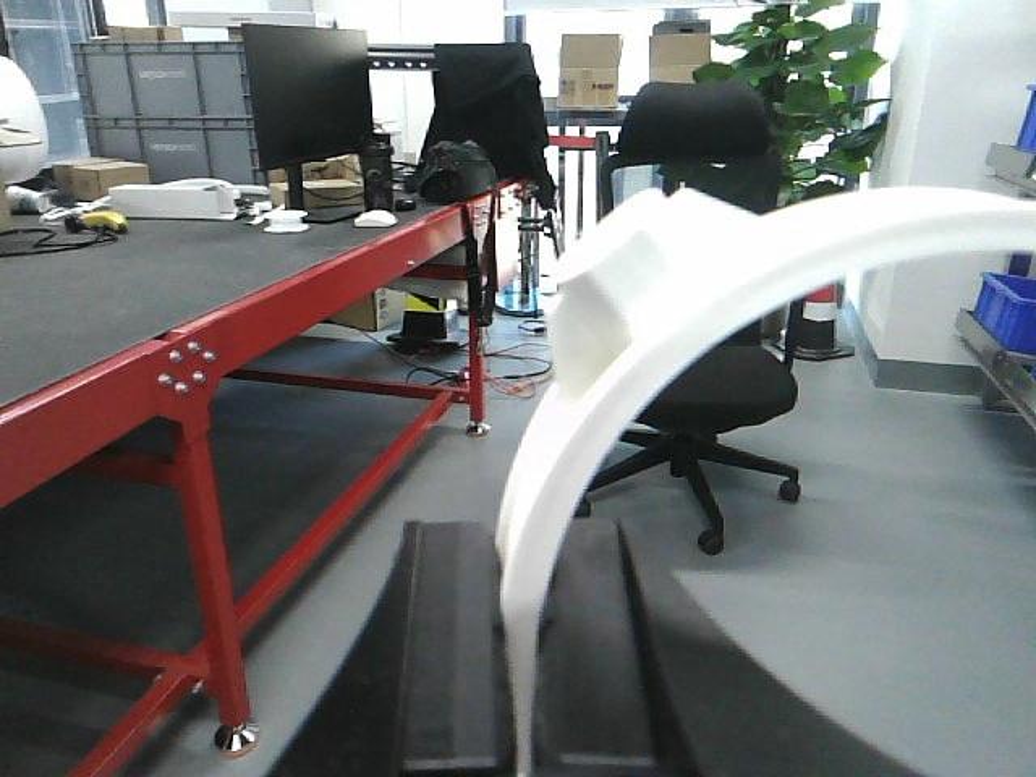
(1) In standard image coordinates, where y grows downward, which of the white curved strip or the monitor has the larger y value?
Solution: the white curved strip
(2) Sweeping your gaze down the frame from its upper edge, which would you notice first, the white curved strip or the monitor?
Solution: the monitor
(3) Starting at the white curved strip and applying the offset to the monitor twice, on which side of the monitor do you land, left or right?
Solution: left
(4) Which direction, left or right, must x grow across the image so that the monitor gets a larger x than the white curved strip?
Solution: left
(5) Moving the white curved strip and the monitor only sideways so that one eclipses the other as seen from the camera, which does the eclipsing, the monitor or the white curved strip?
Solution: the white curved strip
